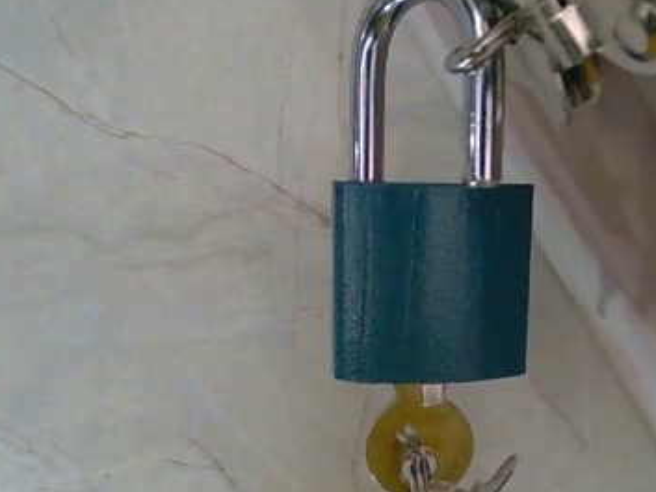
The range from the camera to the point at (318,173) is 0.128 meters.
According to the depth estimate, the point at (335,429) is 0.128 meters from the camera.
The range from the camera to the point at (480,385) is 0.128 meters.
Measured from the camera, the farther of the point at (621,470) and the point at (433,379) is the point at (621,470).
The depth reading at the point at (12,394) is 0.128 meters.
